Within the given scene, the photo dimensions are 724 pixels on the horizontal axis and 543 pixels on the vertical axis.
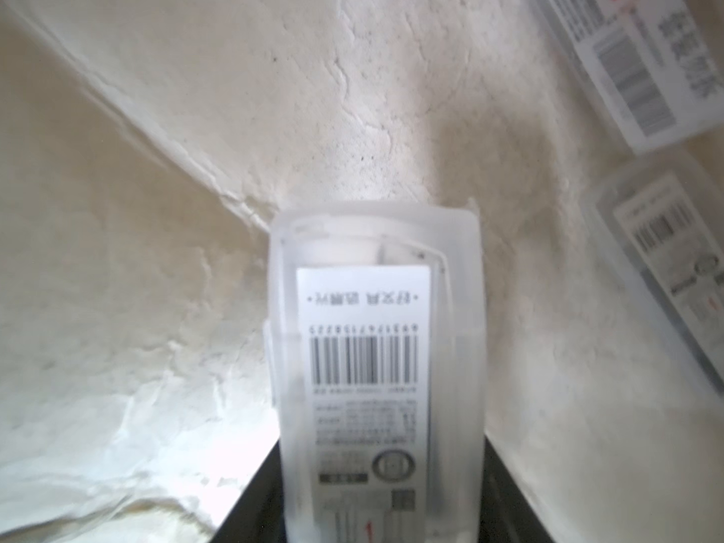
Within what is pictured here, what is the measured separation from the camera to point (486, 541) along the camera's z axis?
7.5 cm

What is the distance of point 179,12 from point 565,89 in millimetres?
112

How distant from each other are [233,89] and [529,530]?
125 mm

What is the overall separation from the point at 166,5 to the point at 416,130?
0.253 ft

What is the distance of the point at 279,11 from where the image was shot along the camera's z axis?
99 millimetres

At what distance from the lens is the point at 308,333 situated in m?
0.066

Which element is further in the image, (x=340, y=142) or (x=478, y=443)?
(x=340, y=142)

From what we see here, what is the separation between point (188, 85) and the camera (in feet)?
0.332

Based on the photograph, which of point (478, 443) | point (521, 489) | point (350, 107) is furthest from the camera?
point (521, 489)

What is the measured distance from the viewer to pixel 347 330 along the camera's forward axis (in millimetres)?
65

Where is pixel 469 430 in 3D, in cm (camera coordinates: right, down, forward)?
(4.6, 6.3, 14.0)

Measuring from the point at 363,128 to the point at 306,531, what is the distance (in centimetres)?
9.9

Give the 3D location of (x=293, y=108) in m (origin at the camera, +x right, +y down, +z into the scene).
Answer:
(-0.021, -0.046, 0.104)

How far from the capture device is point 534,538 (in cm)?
6.0

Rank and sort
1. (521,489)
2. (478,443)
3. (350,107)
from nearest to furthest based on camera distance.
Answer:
1. (478,443)
2. (350,107)
3. (521,489)

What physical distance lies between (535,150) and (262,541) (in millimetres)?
119

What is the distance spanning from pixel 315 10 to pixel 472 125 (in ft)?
0.184

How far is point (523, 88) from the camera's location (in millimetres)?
98

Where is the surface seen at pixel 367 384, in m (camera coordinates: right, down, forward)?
(0.001, 0.021, 0.067)

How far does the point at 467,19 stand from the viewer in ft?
0.316

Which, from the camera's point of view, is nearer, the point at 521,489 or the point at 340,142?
the point at 340,142

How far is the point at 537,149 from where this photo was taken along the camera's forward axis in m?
0.103
